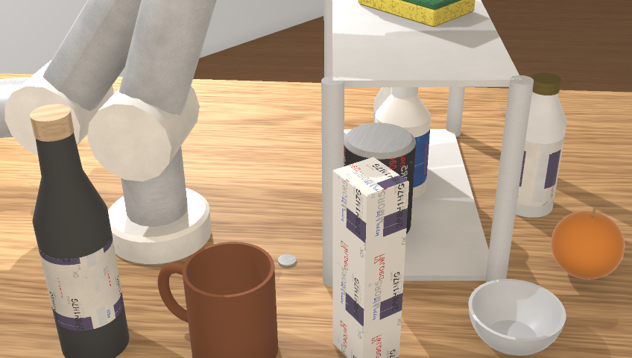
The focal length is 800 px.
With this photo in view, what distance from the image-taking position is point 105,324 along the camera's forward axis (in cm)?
68.6

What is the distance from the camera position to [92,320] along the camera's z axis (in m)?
0.677

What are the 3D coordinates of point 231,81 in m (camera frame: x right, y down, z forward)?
(-0.130, -0.150, 1.229)

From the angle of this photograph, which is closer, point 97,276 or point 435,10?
point 97,276

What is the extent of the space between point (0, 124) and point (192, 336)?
342mm

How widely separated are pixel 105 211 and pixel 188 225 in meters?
0.177

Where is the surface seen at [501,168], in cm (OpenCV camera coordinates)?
(16.9, -1.0, 72.7)

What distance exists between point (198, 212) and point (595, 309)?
409 millimetres

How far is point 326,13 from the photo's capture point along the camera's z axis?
3.224 feet

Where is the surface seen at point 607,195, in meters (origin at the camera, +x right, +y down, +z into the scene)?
(0.341, 0.020, 0.933)

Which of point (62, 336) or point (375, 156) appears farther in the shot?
point (375, 156)

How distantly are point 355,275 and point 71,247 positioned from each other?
0.229m

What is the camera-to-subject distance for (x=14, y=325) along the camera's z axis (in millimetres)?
747

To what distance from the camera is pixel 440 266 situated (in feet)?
2.652

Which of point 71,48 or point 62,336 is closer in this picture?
point 62,336

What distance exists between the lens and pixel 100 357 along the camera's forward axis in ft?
2.295

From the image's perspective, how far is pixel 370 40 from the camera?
0.772 m

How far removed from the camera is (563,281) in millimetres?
796

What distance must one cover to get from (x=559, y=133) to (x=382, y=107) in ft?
0.626

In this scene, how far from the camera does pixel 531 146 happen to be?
85.3 centimetres

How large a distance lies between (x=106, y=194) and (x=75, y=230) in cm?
32.2
